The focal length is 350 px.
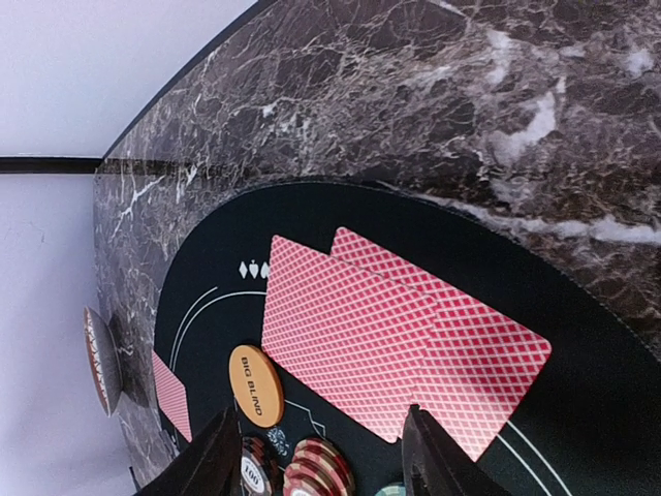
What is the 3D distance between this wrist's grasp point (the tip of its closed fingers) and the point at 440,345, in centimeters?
4.6

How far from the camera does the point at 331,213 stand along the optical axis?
0.140 metres

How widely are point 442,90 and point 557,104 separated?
0.039 m

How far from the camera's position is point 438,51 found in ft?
0.338

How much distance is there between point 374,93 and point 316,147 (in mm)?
36

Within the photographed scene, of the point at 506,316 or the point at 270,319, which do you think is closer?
the point at 506,316

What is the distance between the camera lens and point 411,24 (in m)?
0.109

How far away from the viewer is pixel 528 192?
88mm

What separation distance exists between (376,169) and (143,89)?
32.4cm

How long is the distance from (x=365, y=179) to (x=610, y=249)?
0.288 feet

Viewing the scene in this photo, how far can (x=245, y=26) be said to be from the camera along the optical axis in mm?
187

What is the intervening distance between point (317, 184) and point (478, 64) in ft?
0.259

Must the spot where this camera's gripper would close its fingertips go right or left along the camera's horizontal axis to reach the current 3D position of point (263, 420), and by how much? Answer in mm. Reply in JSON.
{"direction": "left", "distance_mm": 32}

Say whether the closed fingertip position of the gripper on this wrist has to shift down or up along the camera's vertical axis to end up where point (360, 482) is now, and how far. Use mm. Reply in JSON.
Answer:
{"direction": "down", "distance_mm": 53}

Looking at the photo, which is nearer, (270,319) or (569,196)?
(569,196)

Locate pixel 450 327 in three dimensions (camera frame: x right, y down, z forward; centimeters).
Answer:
(4.1, 2.5, 10.5)

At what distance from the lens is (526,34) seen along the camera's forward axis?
0.081 metres

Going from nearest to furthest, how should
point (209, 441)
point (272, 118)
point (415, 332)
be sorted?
1. point (209, 441)
2. point (415, 332)
3. point (272, 118)

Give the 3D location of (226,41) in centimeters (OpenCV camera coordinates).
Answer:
(-6.2, -13.7, 20.2)

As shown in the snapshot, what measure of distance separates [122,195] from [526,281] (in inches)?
17.67

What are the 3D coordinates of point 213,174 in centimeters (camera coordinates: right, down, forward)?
(-6.8, -4.7, 21.4)

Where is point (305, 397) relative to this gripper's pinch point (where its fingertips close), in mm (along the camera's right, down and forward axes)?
(-8, 19, 65)

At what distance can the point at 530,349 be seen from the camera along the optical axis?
0.283 ft

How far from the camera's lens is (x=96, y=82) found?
287 mm

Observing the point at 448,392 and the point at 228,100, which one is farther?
the point at 228,100

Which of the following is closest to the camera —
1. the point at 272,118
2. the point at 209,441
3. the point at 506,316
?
the point at 209,441

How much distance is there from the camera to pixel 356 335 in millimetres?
134
